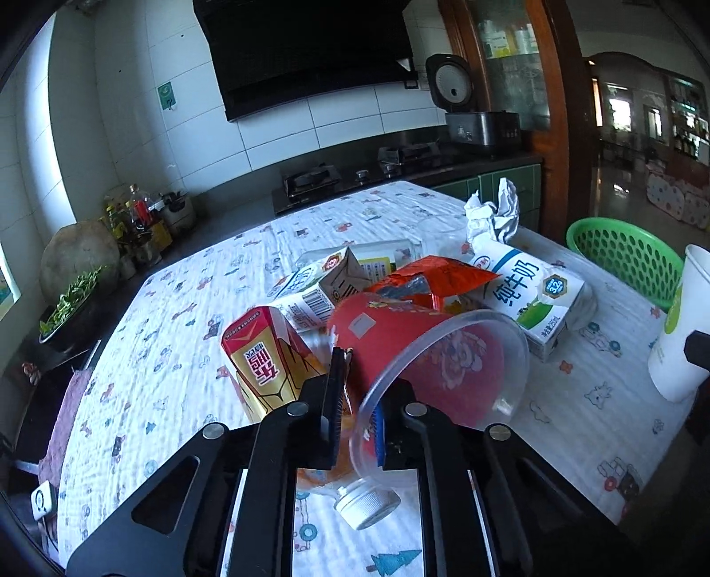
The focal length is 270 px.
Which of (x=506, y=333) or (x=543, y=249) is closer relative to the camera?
(x=506, y=333)

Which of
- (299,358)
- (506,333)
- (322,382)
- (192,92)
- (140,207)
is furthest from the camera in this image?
(192,92)

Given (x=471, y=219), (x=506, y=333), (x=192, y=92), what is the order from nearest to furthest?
(x=506, y=333), (x=471, y=219), (x=192, y=92)

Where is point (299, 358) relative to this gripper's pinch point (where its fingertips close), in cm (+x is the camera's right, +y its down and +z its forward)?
(-3.4, 0.8, 2.5)

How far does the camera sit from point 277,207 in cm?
85.3

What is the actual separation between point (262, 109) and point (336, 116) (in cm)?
34.6

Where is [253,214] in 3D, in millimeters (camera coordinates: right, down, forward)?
(-361, -248, 878)

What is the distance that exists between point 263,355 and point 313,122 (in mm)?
1245

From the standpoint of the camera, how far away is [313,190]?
92.9 centimetres

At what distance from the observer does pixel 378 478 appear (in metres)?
0.099

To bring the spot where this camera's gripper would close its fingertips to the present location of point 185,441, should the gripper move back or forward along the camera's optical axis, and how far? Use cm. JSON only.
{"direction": "forward", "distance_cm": 7.1}

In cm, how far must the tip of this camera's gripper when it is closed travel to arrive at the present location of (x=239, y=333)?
7.2

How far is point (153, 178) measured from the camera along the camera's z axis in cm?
93.6

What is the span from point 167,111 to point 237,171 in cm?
49.1

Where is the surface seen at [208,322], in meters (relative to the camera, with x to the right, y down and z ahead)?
(-0.223, 0.054, 0.364)

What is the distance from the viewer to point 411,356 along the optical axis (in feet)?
0.307

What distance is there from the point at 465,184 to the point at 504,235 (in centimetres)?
70.3

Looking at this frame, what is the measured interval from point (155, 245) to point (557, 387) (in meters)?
1.081

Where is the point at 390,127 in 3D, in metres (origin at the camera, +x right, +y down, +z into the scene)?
(0.165, -0.799, 1.208)

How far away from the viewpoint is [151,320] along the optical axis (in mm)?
420

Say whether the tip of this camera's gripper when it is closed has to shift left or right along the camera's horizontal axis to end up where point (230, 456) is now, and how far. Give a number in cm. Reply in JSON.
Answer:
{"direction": "left", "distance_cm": 3.5}

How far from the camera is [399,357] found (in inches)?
3.65

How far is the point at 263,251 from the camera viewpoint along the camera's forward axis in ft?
1.752

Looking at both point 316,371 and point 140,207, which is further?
point 140,207

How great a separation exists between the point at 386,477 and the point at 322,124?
4.343ft

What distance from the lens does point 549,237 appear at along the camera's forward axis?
43.40 inches

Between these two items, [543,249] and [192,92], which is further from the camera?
[192,92]
